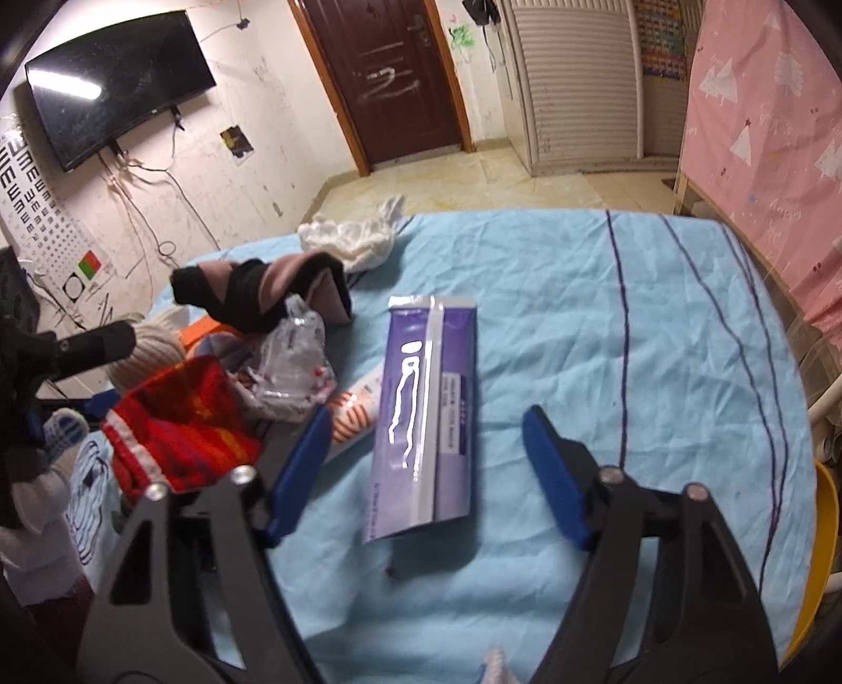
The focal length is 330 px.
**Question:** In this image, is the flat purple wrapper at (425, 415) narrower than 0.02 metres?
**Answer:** no

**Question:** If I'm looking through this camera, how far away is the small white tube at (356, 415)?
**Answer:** 13.3 centimetres

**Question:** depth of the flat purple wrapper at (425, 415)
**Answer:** 11.6 centimetres

